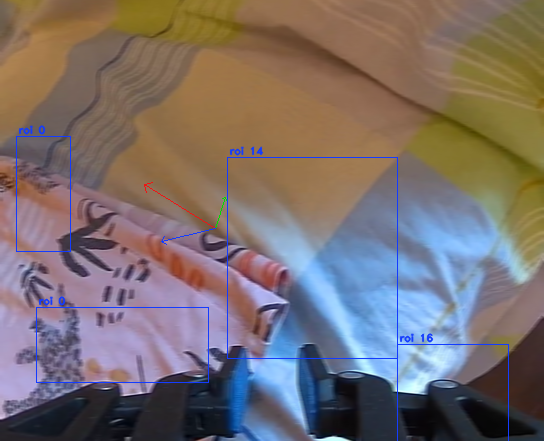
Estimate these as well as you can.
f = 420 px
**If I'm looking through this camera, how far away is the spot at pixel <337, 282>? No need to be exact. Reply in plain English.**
Roughly 19 cm from the viewpoint.

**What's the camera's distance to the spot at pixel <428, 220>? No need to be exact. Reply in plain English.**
19 cm or so.

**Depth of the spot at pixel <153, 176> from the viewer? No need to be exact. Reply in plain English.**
The camera is 23 cm from the spot at pixel <153, 176>.

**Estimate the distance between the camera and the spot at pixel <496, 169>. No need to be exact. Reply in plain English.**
19 cm or so.

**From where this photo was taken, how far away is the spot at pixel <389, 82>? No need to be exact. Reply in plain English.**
The spot at pixel <389, 82> sits about 20 cm away.

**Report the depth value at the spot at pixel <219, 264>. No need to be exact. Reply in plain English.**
Roughly 19 cm from the viewpoint.

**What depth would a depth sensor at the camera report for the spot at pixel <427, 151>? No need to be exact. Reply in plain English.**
Looks like 20 cm.

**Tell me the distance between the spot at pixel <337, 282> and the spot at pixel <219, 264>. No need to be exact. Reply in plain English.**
They're about 5 cm apart.

